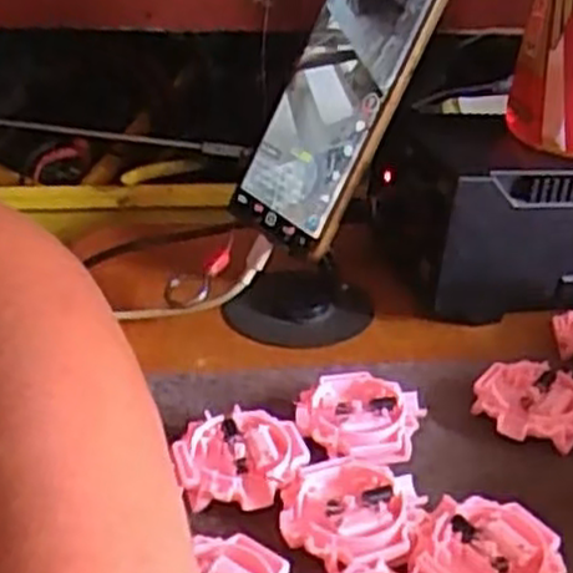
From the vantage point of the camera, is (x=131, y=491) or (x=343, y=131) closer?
(x=131, y=491)

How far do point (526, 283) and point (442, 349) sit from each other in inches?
2.44

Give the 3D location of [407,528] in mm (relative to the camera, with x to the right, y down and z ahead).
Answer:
(45, 90, 340)

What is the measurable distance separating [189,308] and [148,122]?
258 mm

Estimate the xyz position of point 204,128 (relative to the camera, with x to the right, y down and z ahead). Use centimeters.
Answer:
(-6.1, -11.8, 67.1)

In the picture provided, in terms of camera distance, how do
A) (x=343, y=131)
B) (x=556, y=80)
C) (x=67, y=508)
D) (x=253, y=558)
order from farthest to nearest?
(x=556, y=80) → (x=343, y=131) → (x=253, y=558) → (x=67, y=508)

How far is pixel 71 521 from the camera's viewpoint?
8.87 inches

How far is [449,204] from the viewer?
1.523ft

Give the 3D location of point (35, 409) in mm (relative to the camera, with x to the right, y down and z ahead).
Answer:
(-67, 33, 248)

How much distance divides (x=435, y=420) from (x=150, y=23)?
0.952 feet

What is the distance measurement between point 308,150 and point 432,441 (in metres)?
0.157

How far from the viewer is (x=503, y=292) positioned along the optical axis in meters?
0.490

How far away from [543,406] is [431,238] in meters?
0.129

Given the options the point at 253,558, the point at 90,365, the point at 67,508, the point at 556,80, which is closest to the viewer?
the point at 67,508

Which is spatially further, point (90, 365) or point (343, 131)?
point (343, 131)

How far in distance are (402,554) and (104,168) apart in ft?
1.376

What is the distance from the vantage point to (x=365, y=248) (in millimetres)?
553

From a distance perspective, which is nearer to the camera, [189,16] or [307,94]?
[307,94]

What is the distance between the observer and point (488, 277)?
0.482 m

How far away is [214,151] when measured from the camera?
2.135 ft

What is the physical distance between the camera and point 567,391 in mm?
415

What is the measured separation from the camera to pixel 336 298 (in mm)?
505

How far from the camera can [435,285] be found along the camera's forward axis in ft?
1.604
